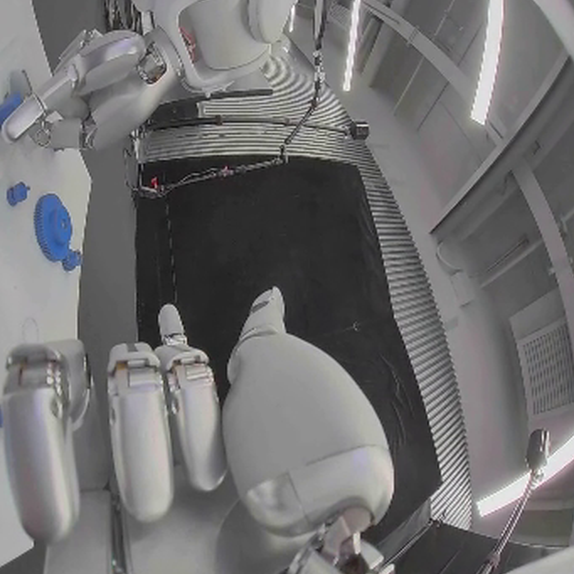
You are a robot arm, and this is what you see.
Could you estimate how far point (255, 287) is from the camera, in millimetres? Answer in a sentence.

Point (255, 287) lies at roughly 989 millimetres from the camera.

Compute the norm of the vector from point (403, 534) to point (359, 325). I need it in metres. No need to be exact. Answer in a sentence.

Point (403, 534) and point (359, 325) sit about 0.94 metres from each other.

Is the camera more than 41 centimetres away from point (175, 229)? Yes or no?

yes

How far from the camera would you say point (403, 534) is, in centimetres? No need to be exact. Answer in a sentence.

Point (403, 534) has a depth from the camera of 84 centimetres.

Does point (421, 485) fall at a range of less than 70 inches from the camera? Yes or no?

yes

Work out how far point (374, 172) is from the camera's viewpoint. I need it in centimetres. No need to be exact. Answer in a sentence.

Point (374, 172) sits 173 centimetres from the camera.

